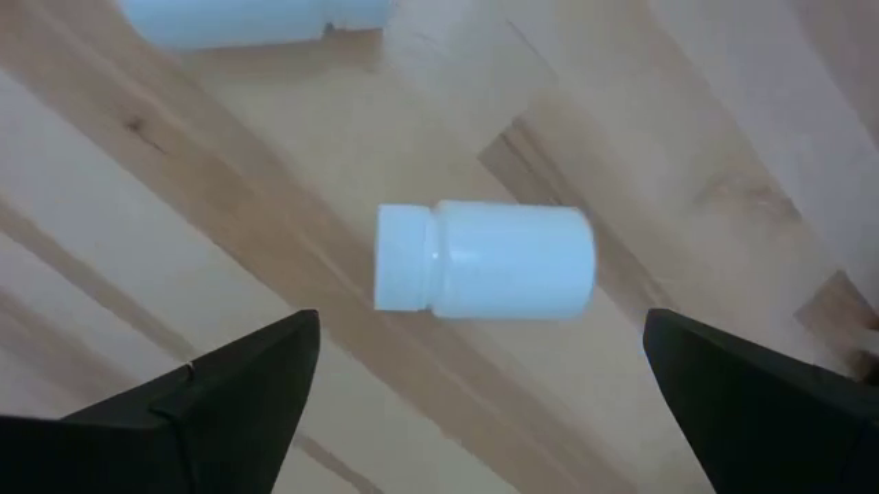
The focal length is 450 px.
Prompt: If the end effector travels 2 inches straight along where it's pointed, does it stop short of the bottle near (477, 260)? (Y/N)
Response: N

